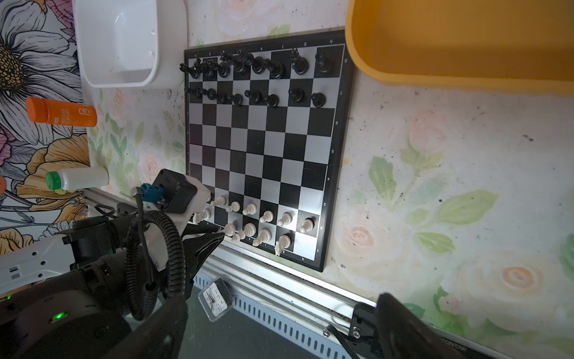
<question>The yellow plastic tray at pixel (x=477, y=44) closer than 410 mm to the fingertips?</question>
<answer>Yes.</answer>
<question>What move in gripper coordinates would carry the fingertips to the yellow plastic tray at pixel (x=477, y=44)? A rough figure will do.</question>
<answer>Right by 0.19 m, up by 0.12 m, forward by 0.16 m.</answer>
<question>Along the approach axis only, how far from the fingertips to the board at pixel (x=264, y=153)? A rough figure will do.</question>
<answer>0.23 m.</answer>
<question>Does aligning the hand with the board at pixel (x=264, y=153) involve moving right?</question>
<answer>No.</answer>
